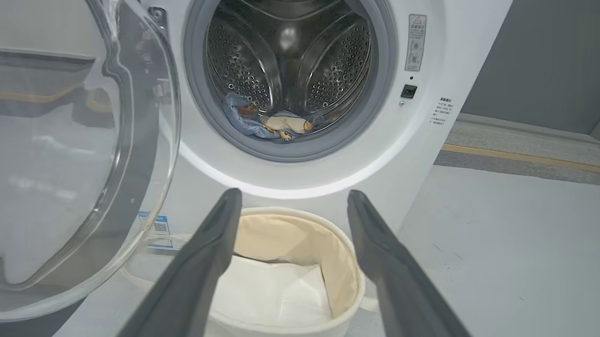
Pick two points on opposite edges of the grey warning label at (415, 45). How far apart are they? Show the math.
True span ≈ 8.1 cm
Endpoints: (413, 70), (418, 14)
Span in the image = √((418 - 413)² + (70 - 14)²) = 56 px
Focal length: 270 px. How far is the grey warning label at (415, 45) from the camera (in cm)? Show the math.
Depth = focal length · true span / span in the image = 270 · 8.1 / 56 = 39.1 cm
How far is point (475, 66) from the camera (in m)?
0.410
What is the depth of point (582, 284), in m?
0.785
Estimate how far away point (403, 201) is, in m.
0.563
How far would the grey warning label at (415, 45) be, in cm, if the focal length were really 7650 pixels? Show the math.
Depth = focal length · true span / span in the image = 7650 · 8.1 / 56 = 1106.5 cm
